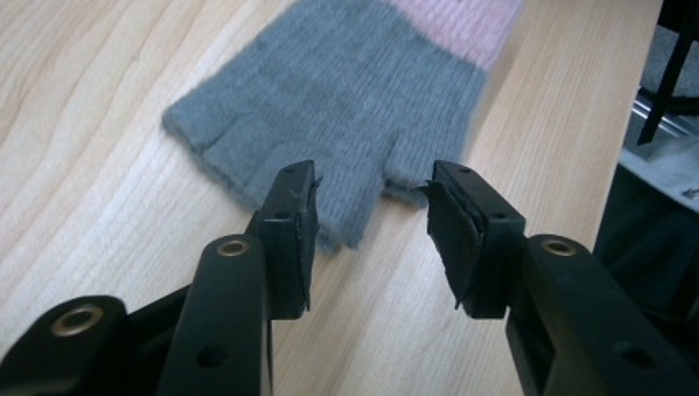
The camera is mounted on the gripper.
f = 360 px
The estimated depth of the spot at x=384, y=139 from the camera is 157 millimetres.
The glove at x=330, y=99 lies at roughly 162 millimetres from the camera.
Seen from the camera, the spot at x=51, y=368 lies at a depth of 48 millimetres.
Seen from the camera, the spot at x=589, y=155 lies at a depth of 189 millimetres.
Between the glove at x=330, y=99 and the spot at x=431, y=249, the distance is 81 millimetres.
